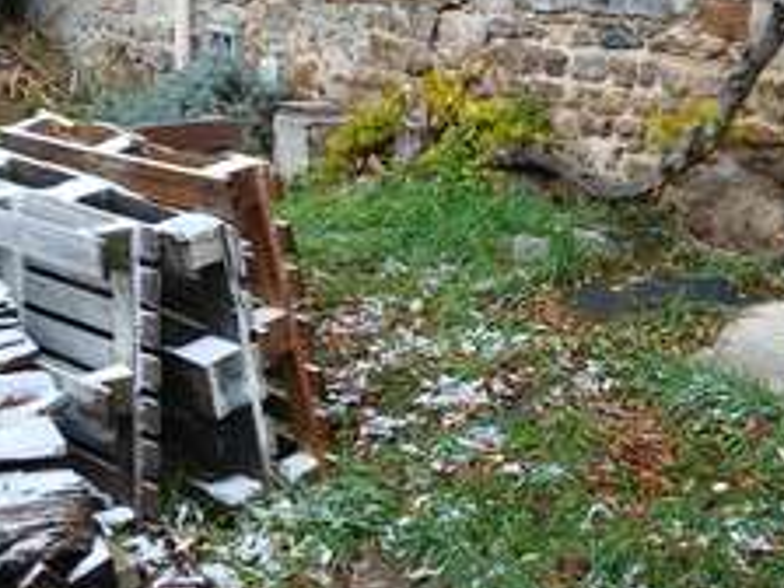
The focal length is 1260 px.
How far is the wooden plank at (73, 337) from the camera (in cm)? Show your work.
Edges: (22, 321), (124, 361)
Actual size ≈ 27.5 cm
Apparent size = √((124 - 22)² + (361 - 321)²) = 110 px
Distance = focal length · actual size / apparent size = 1260 · 27.5 / 110 = 315.0 cm
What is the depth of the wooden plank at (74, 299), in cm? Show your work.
Edges: (22, 283), (115, 318)
Actual size ≈ 25.2 cm
Apparent size = √((115 - 22)² + (318 - 283)²) = 99 px
Distance = focal length · actual size / apparent size = 1260 · 25.2 / 99 = 320.7 cm
